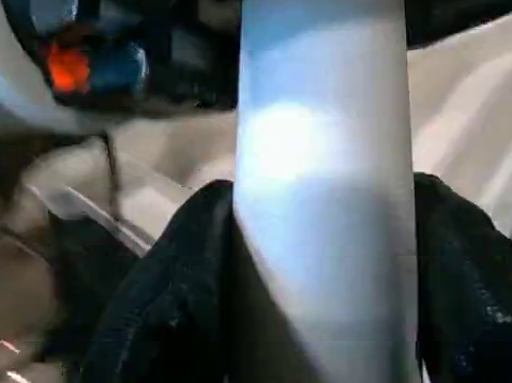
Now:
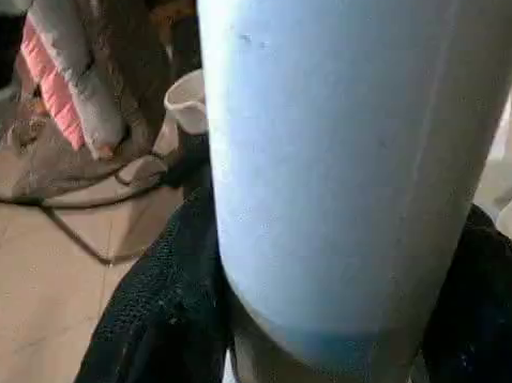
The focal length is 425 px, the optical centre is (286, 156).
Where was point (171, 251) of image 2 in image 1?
on the gripper
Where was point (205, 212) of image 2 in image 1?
on the gripper
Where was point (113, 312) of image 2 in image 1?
on the gripper
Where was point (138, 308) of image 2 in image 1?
on the gripper
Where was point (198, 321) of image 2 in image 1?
on the gripper
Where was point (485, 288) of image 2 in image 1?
on the gripper
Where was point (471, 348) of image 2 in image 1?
on the gripper
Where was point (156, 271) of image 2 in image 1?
on the gripper
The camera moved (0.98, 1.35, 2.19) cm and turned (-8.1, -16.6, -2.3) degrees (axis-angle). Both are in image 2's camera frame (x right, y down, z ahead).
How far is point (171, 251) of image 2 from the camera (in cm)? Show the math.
Same point in image 1: it moves with the camera, so can't triangulate
Estimated depth ≈ 7.3 cm
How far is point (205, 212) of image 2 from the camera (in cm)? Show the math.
Same point in image 1: it moves with the camera, so can't triangulate
Estimated depth ≈ 8.3 cm
